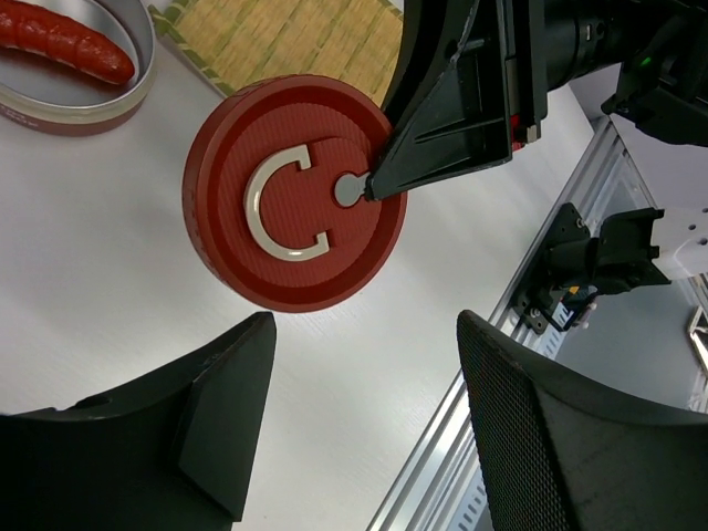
end effector to the red lid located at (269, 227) axial (m)	0.066
the red lid side relative to gripper (left/right)	left
